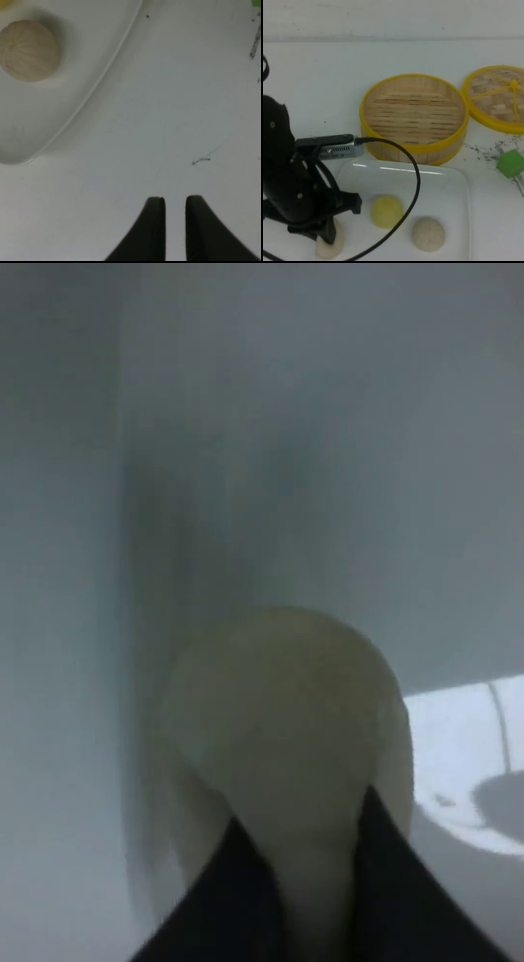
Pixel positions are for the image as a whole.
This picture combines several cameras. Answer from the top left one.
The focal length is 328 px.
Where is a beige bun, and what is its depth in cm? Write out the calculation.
Pixel: (27, 50)
Endpoints: (2, 68), (52, 34)
Span in pixels = sqrt((52 - 2)^2 + (68 - 34)^2) = 60 px
True span: about 5.1 cm
Distance from the camera = focal length * true span / span in pixels = 328 * 5.1 / 60 = 27.9 cm
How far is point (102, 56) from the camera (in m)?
0.304
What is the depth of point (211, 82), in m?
0.296
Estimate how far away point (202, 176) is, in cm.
29.4
